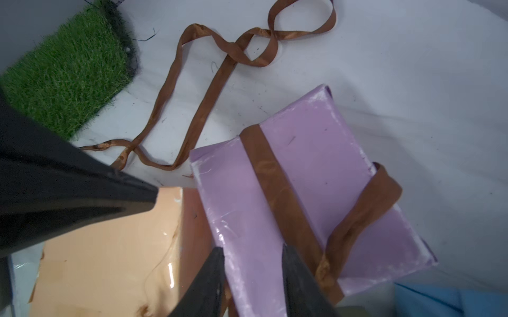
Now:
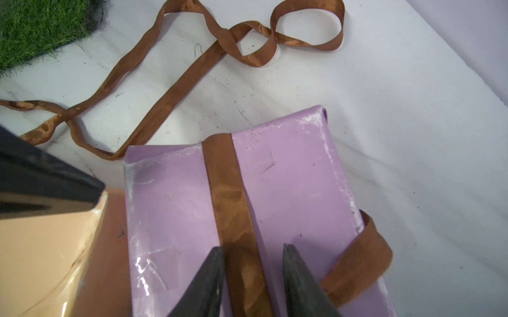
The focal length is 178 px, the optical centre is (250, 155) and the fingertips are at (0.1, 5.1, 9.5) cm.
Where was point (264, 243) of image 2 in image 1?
[298, 195]
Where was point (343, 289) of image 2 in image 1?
[365, 217]
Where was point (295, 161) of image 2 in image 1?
[310, 131]
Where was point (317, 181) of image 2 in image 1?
[330, 142]
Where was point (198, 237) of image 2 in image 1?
[251, 200]
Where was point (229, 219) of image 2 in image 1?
[270, 182]
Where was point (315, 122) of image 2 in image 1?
[320, 98]
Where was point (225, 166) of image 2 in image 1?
[259, 147]
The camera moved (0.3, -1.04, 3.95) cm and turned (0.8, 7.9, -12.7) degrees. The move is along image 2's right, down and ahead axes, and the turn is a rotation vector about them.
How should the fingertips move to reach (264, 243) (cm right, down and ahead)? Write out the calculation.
Match in image 1: (298, 195)
Lens distortion: small, but non-square pixels can throw off triangulation
Estimated depth: about 9.5 cm
Right of the camera: about 0.7 cm
Down from the camera: about 4.4 cm
Offset = (right, down, depth) - fingertips = (0.7, 4.4, 9.5) - (0.1, 5.1, 9.5) = (0.6, -0.7, 0.0) cm
Would closing now pinch that exact spot? yes
